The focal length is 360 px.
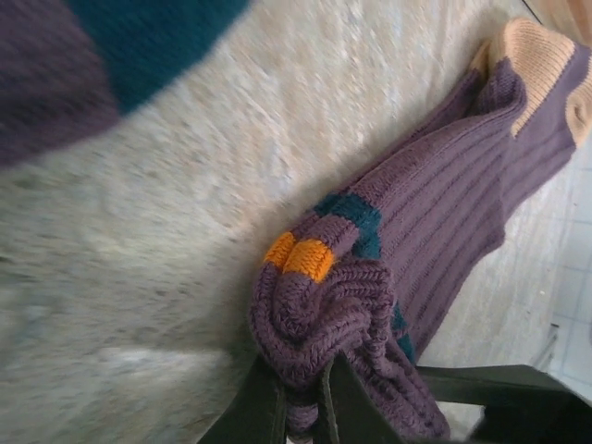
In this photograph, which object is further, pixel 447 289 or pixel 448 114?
pixel 447 289

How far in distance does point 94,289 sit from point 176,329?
0.019m

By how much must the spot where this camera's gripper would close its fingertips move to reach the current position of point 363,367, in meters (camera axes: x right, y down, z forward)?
(0.017, 0.006, 0.001)

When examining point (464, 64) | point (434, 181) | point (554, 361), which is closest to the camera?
point (434, 181)

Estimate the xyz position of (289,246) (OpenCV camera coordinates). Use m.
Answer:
(-0.001, 0.005, 0.086)

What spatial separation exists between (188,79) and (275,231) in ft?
0.130

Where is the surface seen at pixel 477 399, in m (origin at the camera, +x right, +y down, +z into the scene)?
(0.066, 0.064, 0.130)

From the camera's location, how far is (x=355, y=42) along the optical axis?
0.097 metres

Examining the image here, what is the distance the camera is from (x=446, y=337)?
0.627 feet

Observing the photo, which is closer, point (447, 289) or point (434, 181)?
point (434, 181)

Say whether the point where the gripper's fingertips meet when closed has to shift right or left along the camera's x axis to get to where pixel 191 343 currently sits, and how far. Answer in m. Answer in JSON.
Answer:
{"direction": "left", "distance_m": 0.024}

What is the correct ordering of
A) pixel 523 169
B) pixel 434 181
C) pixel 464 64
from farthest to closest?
pixel 523 169 > pixel 464 64 > pixel 434 181

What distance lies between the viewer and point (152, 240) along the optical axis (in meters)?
0.068

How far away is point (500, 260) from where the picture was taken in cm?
23.8

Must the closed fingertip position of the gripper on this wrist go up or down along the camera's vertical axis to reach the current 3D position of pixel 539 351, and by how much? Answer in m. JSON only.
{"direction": "down", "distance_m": 0.121}

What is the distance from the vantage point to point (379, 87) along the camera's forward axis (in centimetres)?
10.9

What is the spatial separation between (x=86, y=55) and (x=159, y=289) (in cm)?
4.2

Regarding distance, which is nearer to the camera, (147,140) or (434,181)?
(147,140)

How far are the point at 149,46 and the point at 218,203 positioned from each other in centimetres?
3.1

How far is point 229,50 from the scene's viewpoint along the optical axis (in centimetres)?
7.2

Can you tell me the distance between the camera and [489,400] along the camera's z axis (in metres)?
0.131

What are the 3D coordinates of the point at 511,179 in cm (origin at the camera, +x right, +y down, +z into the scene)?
(12.4, -2.5, 20.5)

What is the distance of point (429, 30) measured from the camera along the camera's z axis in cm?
12.3

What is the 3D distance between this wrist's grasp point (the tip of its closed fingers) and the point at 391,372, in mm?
29

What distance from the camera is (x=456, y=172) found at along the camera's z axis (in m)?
0.137

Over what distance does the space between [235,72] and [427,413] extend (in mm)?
109

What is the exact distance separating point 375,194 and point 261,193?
32 millimetres
